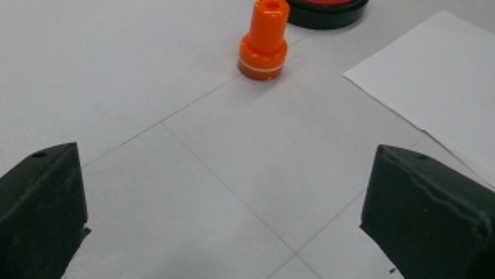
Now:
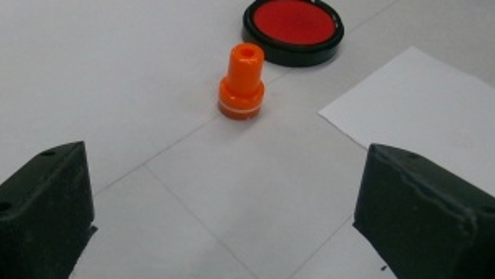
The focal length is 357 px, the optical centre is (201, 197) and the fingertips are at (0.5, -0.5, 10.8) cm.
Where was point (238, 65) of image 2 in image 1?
[262, 18]
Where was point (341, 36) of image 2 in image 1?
out of view
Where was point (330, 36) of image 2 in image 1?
out of view
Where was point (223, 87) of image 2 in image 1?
[245, 45]
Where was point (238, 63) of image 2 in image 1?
[262, 16]
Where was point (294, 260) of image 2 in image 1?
[317, 219]
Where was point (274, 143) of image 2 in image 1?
[297, 104]
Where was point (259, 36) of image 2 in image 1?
out of view
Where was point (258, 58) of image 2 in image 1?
[282, 11]
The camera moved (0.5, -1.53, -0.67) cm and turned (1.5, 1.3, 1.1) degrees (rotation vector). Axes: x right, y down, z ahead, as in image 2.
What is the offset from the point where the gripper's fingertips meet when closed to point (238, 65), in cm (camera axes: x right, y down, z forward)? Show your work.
Match in image 1: (262, 18)
Lens distortion: small
With the camera's turn undone = (262, 18) rotated by (-1.5, -1.3, -1.1) degrees = (250, 29)
Parallax in y = 29 - 65 = -36 px
Pixels from centre = 29 - 197 = -168 px
Depth = (focal length * move down - pixels from centre * move ahead) / parallax = (357 * (-1.53) - (-168) * (-0.67)) / (-36) = (-546.21 - 112.56) / (-36) = -658.77 / (-36) = 18.3 cm
Right of the camera = (x - centre x) * depth / focal length = (238 - 201) * 18.3 / 357 = 1.9 cm
Down from the camera = (y - centre y) * depth / focal length = (65 - 197) * 18.3 / 357 = -6.8 cm
From the fingertips = (right, down, depth) - fingertips = (1.9, -6.8, 18.3) - (0.5, -0.5, 10.8) = (1.4, -6.3, 7.5) cm
Is that point where the fingertips would close? no
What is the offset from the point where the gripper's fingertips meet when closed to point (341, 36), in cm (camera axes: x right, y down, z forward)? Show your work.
Match in image 1: out of view, so can't triangulate
Depth ~ 23.3 cm
Right of the camera = (x - centre x) * depth / focal length = (341 - 201) * 23.3 / 357 = 9.1 cm
Down from the camera = (y - centre y) * depth / focal length = (36 - 197) * 23.3 / 357 = -10.5 cm
From the fingertips = (right, down, depth) - fingertips = (9.1, -10.5, 23.3) - (0.5, -0.5, 10.8) = (8.6, -10.0, 12.5) cm
Is that point where the fingertips would close? no
